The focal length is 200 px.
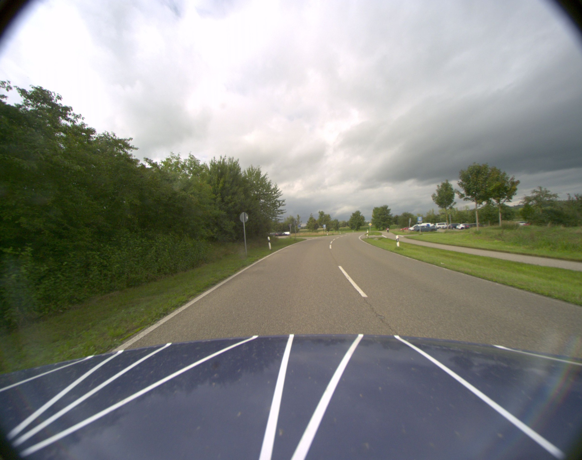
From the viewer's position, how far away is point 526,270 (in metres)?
7.60

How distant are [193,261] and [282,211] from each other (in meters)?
18.6

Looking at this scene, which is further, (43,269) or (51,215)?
(43,269)

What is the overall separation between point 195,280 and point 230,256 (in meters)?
5.98

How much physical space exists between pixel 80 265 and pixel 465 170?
28.5 metres

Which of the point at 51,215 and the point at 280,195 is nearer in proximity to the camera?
the point at 51,215

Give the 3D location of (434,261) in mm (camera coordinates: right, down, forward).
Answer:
(6897, 1407, 9916)

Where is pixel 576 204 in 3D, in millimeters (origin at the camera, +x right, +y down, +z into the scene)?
(41839, -4056, 30050)

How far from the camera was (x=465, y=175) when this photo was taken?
20.4 m

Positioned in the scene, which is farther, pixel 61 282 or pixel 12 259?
pixel 61 282

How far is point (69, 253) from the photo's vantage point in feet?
16.6

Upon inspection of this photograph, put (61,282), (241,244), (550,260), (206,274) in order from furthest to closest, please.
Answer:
(241,244) → (550,260) → (206,274) → (61,282)

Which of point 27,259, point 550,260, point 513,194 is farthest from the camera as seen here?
point 513,194

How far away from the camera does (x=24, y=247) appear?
4924 mm

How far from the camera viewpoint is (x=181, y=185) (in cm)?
1088

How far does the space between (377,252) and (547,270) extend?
7.34m

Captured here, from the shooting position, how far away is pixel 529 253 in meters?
11.5

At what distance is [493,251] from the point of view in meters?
13.3

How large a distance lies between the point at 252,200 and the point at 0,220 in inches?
650

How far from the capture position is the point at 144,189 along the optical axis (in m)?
6.95

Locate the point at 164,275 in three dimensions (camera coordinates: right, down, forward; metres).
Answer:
(-4.66, 1.60, 7.47)

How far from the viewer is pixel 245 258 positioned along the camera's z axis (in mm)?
12040

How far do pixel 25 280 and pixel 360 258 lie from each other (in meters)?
11.8
